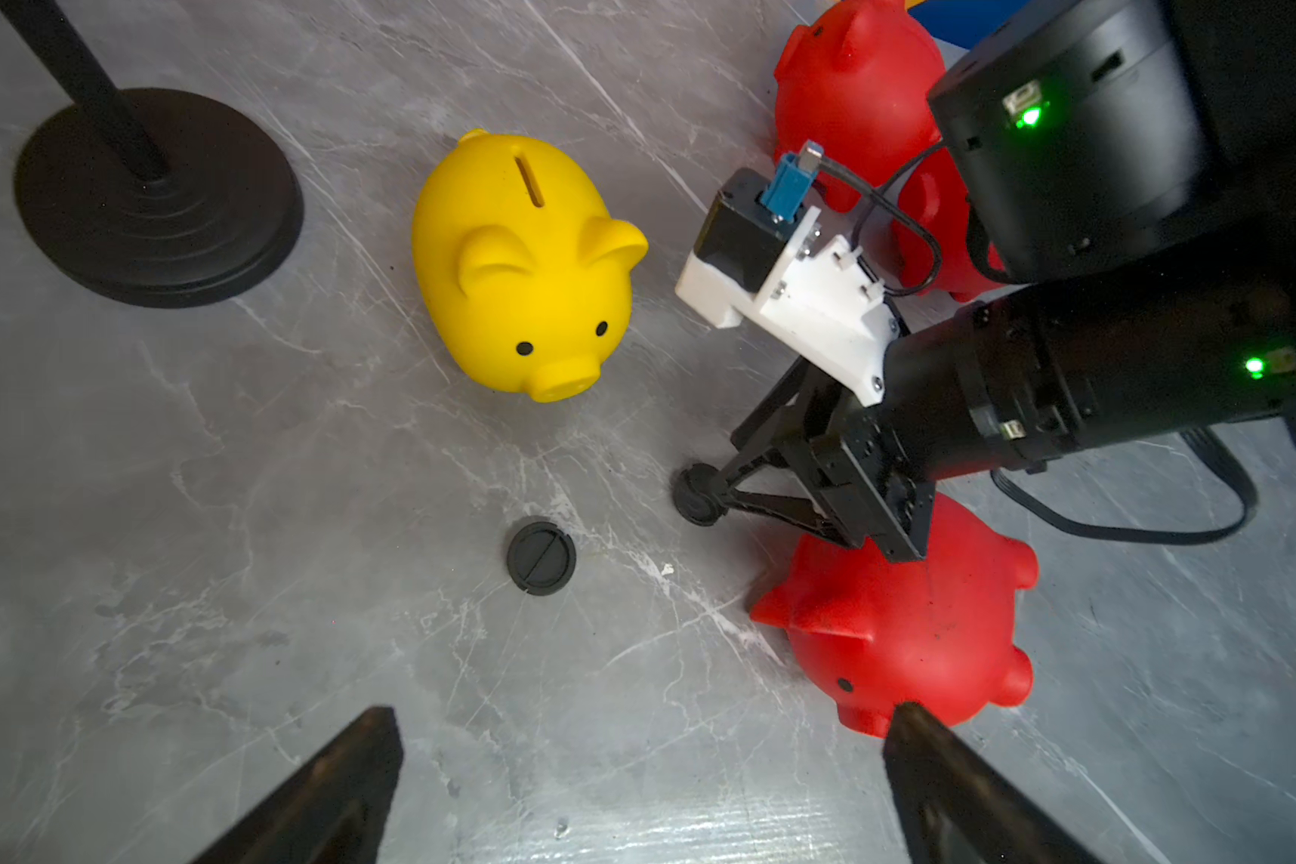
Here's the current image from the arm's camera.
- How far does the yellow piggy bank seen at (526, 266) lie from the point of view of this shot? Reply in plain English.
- Relative to the camera, the yellow piggy bank seen at (526, 266) sits at a depth of 20.1 cm.
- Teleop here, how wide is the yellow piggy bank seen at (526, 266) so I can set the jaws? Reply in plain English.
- From the image, the width of the yellow piggy bank seen at (526, 266) is estimated at 10.0 cm.
